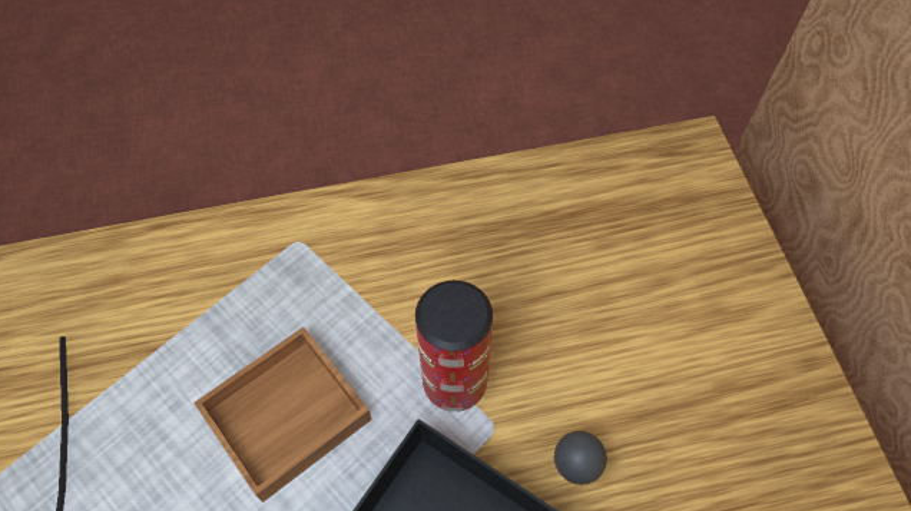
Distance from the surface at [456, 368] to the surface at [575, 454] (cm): 11
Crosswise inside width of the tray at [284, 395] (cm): 8
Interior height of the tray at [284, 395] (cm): 2
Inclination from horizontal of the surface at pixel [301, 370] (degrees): 0
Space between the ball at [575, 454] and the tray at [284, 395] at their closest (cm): 15
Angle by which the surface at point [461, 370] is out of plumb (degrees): 0
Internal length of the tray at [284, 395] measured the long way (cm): 9
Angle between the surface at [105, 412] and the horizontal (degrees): 0
